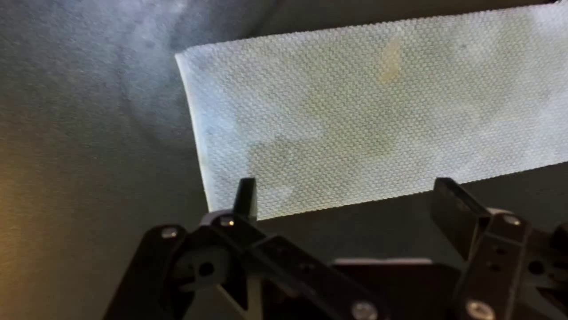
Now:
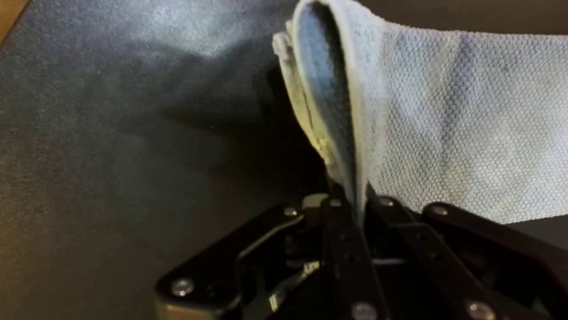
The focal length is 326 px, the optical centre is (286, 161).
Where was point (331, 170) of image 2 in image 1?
moved
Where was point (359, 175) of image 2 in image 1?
moved
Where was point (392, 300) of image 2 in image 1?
on the gripper
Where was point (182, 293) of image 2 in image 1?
on the gripper
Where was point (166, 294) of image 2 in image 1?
on the gripper
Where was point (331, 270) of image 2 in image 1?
on the gripper
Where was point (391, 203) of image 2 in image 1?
on the gripper
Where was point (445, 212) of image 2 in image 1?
on the gripper
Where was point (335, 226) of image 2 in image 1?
on the gripper
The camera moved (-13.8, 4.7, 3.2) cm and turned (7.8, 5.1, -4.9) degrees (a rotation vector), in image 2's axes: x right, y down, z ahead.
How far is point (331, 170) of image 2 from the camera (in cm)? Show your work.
In image 1: it moved, so can't triangulate
Depth ≈ 14.7 cm
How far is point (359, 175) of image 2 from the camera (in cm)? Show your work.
In image 1: it moved, so can't triangulate
Depth ≈ 13.7 cm
